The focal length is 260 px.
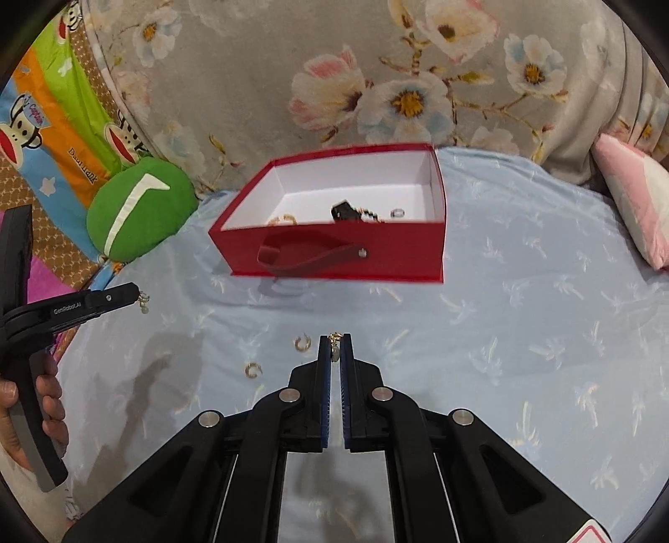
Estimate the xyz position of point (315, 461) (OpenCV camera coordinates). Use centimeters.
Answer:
(-1.8, 15.8, 18.7)

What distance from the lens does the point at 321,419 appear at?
0.234 feet

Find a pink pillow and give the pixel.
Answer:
(635, 201)

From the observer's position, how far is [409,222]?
10.17 inches

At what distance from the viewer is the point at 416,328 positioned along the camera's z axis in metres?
0.270

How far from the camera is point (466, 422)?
62mm

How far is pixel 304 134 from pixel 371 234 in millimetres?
403

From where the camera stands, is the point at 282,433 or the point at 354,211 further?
the point at 354,211

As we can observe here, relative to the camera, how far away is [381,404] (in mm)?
73

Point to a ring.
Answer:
(397, 213)

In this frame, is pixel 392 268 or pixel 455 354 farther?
pixel 392 268

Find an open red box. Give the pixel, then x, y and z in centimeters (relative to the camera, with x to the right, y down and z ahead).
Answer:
(397, 251), at (7.1, -3.4, 29.4)

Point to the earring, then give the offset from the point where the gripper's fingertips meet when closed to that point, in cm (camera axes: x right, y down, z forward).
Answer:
(144, 304), offset (-19.6, -1.3, 8.1)

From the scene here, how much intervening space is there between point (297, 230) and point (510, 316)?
0.897 feet

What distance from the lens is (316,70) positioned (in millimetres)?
394

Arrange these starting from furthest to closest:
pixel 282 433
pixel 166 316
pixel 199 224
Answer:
pixel 199 224, pixel 166 316, pixel 282 433

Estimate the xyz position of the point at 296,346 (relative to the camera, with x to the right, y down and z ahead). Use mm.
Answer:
(-44, 74, 283)

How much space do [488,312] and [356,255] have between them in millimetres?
172

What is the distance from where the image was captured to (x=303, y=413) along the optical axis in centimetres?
7.4

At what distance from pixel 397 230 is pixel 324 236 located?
0.280ft

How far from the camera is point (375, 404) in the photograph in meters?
0.075
